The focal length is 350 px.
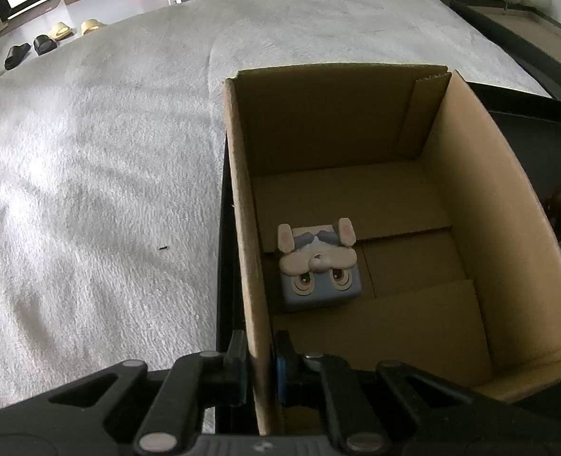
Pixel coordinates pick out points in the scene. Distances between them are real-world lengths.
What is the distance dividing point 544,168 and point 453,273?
0.190m

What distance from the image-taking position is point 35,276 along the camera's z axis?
23.3 cm

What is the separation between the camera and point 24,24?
1.983 metres

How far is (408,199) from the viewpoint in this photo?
9.68 inches

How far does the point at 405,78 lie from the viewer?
0.674 feet

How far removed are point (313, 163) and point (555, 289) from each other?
0.183 meters

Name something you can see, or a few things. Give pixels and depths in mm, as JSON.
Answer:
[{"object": "box", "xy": [498, 223], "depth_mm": 188}]

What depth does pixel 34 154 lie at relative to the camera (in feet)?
1.049

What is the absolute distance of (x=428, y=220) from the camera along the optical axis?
0.236 m

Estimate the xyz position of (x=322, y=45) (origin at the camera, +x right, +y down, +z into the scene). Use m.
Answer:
(0.054, -0.226, 0.394)

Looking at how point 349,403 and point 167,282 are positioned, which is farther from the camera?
point 167,282

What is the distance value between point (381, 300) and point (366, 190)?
8.3cm

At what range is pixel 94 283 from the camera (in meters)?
0.229

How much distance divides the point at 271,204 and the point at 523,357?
0.638 ft

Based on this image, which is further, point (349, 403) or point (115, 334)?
point (115, 334)

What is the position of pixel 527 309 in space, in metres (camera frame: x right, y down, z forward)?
(0.142, 0.043, 0.162)

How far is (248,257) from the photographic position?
0.453ft

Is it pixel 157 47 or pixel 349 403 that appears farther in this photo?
pixel 157 47
